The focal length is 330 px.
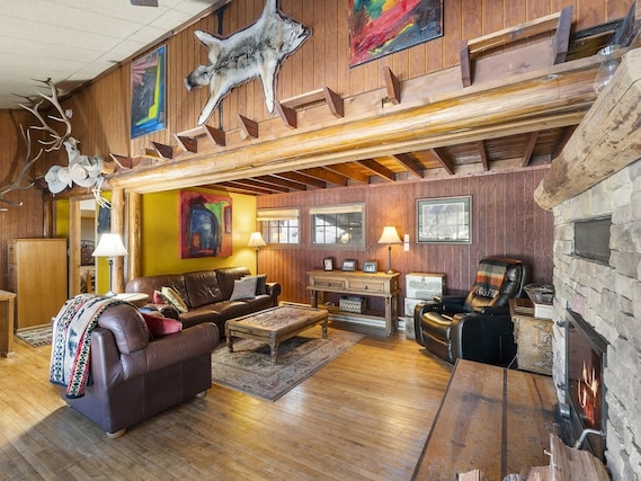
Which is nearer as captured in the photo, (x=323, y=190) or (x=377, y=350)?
(x=377, y=350)

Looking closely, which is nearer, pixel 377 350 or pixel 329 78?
pixel 329 78

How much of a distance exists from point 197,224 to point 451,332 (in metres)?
4.12

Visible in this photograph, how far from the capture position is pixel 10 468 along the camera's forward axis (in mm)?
1945

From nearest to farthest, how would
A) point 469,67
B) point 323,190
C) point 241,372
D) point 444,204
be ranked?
point 469,67
point 241,372
point 444,204
point 323,190

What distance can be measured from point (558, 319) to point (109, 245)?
436 centimetres

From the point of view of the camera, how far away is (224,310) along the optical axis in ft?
14.6

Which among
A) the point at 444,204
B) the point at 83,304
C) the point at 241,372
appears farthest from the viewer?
the point at 444,204

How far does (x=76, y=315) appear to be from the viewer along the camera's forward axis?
7.79 feet

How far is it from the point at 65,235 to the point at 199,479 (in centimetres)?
569

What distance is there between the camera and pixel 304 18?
2835 mm

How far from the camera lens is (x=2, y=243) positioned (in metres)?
5.01

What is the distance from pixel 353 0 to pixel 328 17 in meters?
0.24

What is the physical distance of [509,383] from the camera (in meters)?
2.38

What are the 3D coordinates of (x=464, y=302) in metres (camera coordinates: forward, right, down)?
(4.23, 1.82, 0.79)

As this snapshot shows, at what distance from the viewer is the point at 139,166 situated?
419cm

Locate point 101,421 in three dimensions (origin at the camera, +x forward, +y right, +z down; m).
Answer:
(2.26, -1.55, 1.28)

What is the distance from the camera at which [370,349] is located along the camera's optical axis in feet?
13.5

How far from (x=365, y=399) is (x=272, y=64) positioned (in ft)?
10.2

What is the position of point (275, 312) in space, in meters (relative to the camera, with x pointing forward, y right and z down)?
(4.27, -0.60, 0.94)

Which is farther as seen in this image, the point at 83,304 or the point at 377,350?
the point at 377,350

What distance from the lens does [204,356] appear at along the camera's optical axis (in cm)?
281

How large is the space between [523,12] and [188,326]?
416 centimetres
